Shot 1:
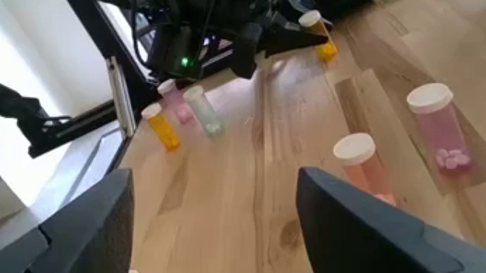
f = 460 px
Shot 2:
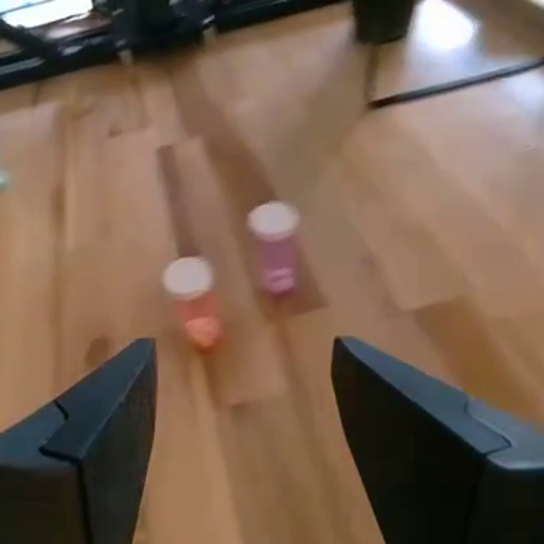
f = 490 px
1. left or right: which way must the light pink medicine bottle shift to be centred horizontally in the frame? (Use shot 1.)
Left
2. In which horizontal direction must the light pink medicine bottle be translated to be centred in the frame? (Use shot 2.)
Right
